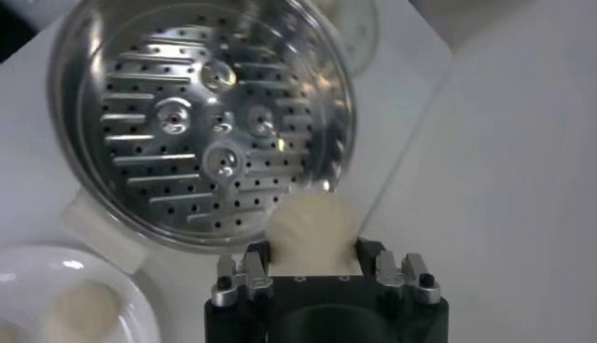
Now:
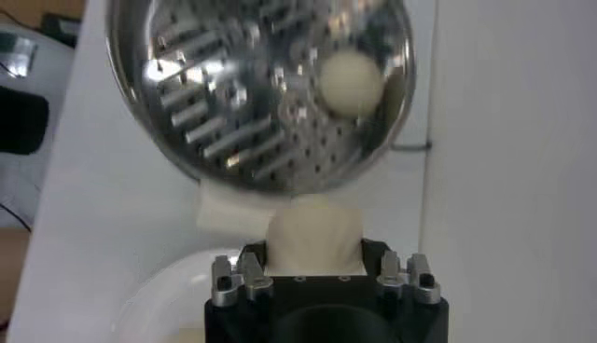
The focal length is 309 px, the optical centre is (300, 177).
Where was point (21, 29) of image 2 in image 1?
out of view
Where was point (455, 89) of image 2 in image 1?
[381, 197]
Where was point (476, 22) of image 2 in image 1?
[412, 147]
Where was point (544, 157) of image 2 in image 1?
hidden
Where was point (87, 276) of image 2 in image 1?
out of view
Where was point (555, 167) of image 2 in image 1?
hidden
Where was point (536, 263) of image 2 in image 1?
out of view
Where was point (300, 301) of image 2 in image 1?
on the gripper
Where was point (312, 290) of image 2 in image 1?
on the gripper
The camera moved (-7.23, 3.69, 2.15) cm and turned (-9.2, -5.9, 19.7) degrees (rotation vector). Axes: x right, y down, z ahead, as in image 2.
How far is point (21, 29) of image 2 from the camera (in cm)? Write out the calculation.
Same point in image 1: out of view, so can't triangulate
Depth by eye ≈ 82.8 cm
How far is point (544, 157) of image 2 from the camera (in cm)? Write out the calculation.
Same point in image 1: hidden, so can't triangulate
Depth by eye ≈ 36.9 cm
